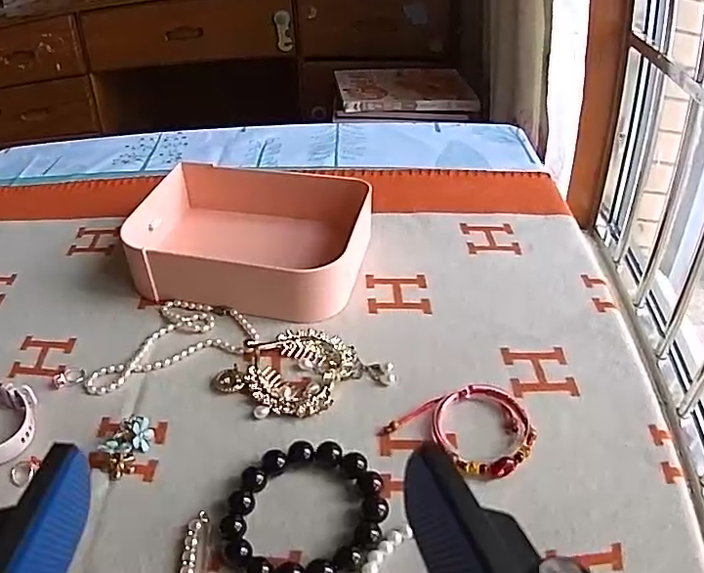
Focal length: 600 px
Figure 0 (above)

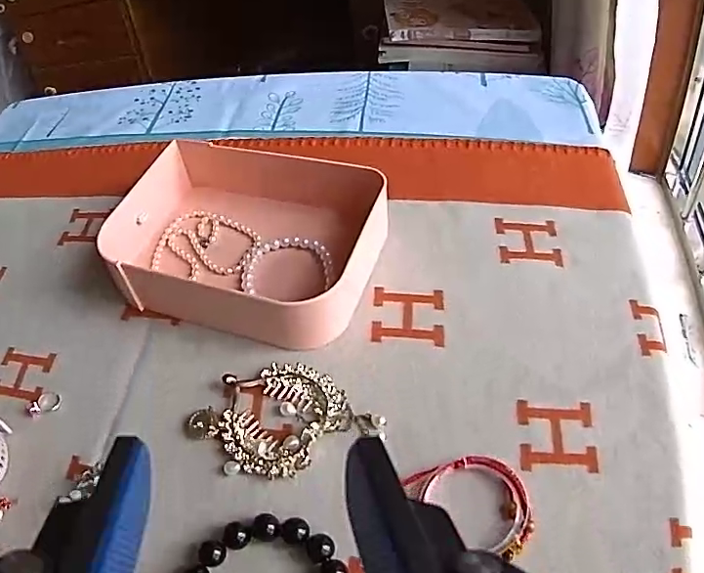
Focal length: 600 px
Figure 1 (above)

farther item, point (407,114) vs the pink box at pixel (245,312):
point (407,114)
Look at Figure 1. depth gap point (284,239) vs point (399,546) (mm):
332
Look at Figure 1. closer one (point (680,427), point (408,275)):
point (680,427)
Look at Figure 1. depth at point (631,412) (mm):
317
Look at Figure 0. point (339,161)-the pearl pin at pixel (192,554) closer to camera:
pearl pin at pixel (192,554)
